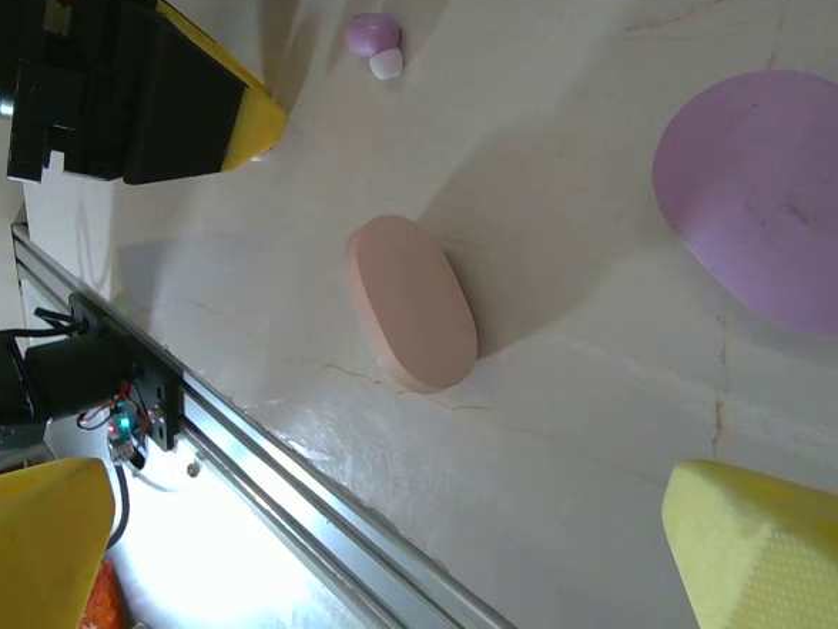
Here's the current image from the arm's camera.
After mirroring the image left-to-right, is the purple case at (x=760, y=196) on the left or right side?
Left
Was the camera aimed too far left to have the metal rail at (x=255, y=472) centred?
No
